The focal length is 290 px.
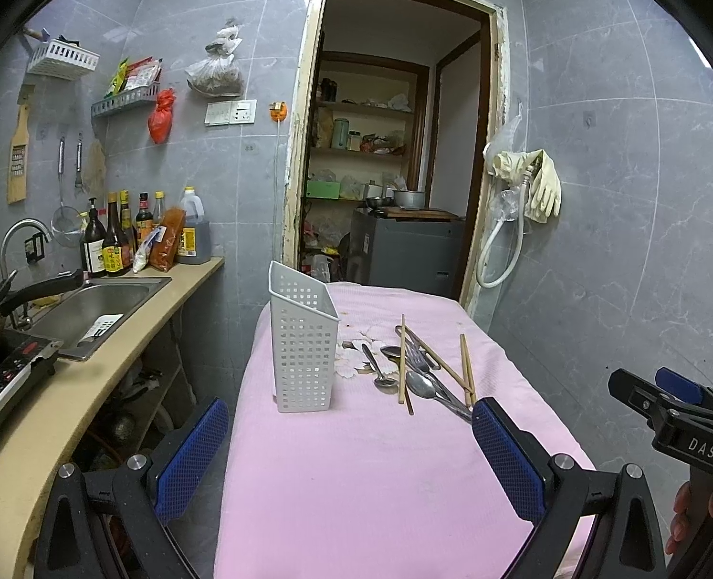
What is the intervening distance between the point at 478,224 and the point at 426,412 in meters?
0.888

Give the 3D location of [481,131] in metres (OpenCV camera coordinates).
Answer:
(0.499, -0.643, 0.983)

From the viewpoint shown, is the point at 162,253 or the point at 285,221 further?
the point at 285,221

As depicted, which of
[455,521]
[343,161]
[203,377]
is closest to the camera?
[455,521]

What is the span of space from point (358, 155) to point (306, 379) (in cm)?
215.3

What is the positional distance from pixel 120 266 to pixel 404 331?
86.2 cm

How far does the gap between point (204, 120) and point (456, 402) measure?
1.053 m

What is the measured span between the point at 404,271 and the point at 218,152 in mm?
1001

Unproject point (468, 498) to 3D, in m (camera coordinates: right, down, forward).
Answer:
(0.124, 0.222, 0.242)

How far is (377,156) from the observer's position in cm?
213.8

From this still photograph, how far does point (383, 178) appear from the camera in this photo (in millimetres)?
2230

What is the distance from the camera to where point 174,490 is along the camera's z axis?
5.7cm

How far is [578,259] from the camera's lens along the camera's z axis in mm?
694

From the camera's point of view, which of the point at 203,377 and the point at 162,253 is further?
the point at 203,377

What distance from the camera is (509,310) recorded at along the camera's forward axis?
3.416 ft

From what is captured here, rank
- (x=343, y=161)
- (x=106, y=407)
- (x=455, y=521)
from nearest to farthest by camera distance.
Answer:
(x=455, y=521), (x=106, y=407), (x=343, y=161)

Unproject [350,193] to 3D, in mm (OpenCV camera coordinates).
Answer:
(-47, -732, 2167)

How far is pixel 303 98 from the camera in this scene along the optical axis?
812 mm

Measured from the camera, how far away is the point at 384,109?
6.363 feet

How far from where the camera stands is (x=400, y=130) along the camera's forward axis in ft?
6.940

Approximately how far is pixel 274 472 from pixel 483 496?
233 millimetres

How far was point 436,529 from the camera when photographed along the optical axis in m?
0.207

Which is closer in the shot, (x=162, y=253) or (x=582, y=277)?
(x=582, y=277)
